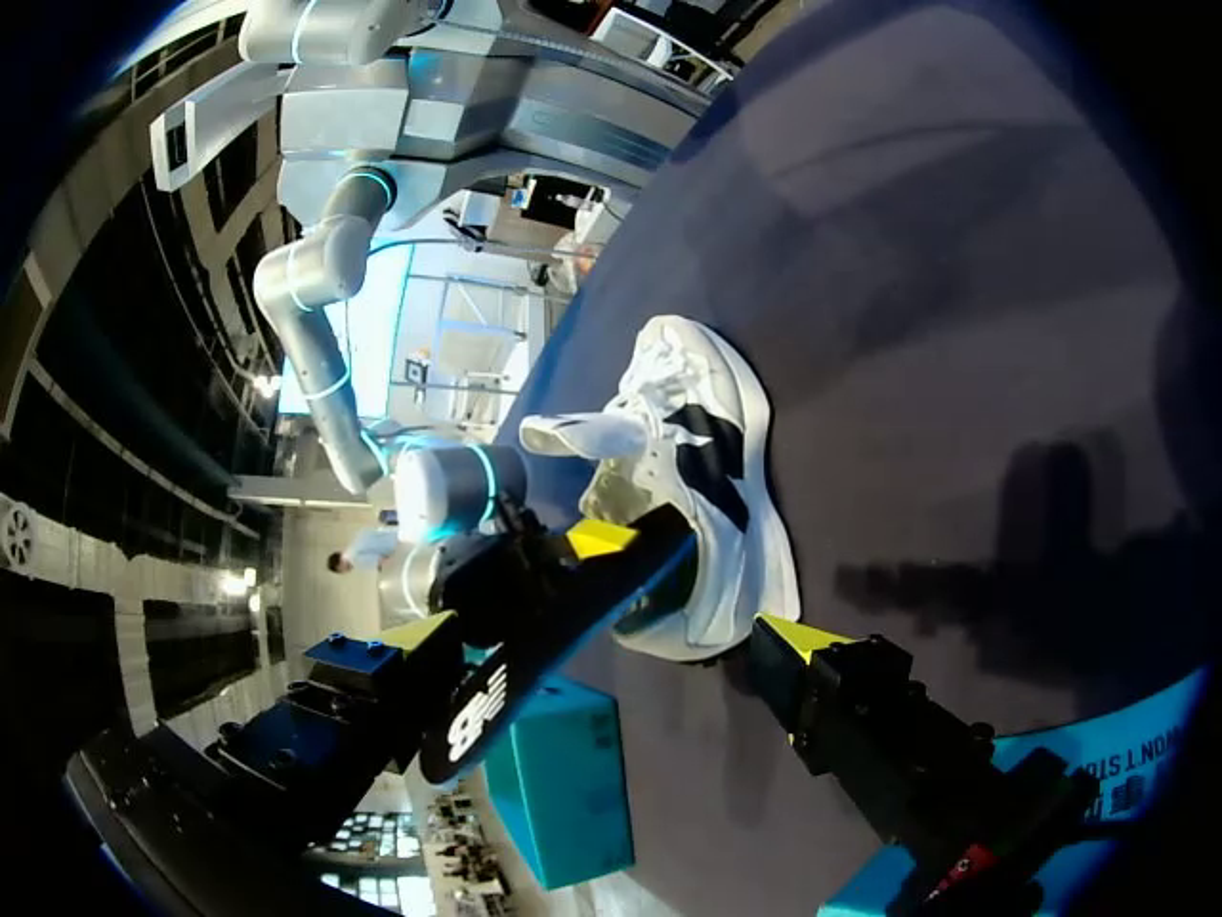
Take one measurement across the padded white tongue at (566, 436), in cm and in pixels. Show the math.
Actual span ≈ 8.2 cm
Endpoints: (520, 436), (646, 436)
Span in the image = 646 - 520 = 126 px
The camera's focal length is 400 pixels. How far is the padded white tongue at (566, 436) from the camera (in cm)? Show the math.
Depth = focal length * actual span / span in the image = 400 * 8.2 / 126 = 26.0 cm
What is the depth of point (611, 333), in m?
0.533
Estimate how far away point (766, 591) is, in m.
0.246
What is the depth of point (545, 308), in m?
3.295
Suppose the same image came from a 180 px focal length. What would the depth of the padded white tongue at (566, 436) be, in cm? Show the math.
Depth = focal length * actual span / span in the image = 180 * 8.2 / 126 = 11.7 cm
